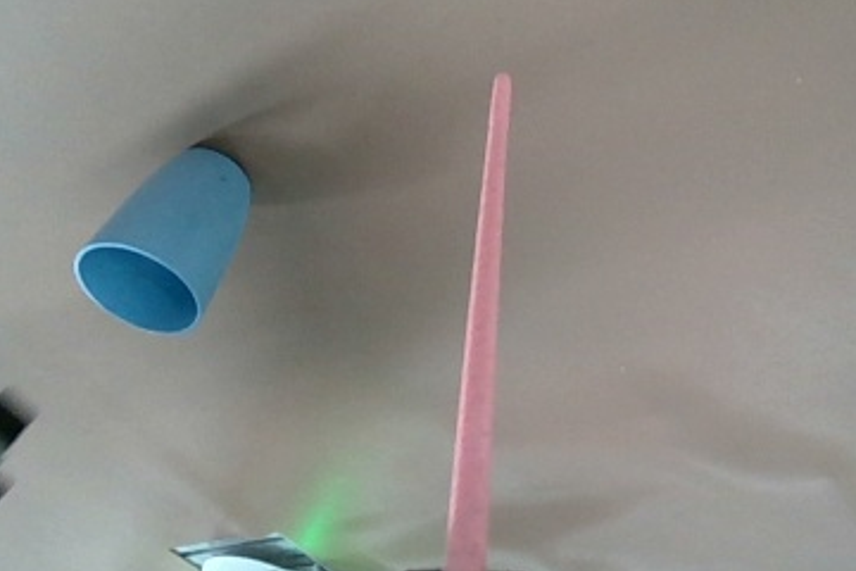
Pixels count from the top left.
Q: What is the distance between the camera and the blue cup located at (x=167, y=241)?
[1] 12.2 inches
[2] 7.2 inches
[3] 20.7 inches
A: 3
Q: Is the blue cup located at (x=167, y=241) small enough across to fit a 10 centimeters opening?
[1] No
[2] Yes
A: 2
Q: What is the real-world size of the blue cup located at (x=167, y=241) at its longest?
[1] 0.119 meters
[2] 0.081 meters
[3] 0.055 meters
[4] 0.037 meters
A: 1
